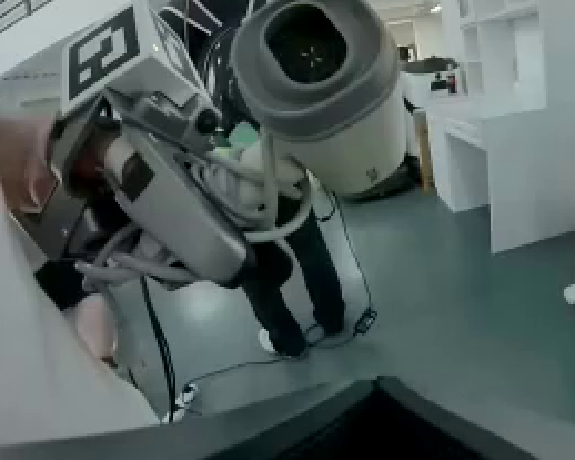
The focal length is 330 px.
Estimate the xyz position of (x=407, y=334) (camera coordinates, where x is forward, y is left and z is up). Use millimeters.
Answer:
(1405, -523, -478)

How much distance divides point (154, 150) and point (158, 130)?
0.052 feet

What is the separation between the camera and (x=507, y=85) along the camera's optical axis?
1873 millimetres

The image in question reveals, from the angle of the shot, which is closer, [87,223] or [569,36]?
[87,223]

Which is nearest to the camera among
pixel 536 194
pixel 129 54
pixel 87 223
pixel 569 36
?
pixel 129 54

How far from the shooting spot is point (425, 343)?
1319 mm

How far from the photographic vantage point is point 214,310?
203.6 centimetres

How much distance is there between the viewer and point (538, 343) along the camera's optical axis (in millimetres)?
1059

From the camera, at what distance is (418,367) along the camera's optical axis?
1.22m

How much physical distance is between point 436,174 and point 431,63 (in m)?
0.99

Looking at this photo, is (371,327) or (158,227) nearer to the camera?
(158,227)

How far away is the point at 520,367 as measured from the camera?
100.8 cm

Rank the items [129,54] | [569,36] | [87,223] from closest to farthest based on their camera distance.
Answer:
1. [129,54]
2. [87,223]
3. [569,36]

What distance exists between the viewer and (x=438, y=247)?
190.3 centimetres

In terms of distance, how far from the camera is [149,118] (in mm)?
186

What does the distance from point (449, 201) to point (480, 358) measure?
1446 millimetres

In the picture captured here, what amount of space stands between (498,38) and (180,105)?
7.982ft

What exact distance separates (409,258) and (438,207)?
0.72 meters

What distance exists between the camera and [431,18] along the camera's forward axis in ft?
13.00

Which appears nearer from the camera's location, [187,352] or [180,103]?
[180,103]

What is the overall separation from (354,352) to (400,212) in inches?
56.00

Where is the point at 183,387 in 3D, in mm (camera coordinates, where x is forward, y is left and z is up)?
(1538, 514, -731)

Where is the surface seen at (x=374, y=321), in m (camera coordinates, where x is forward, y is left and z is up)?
(1.556, -0.405, -0.446)
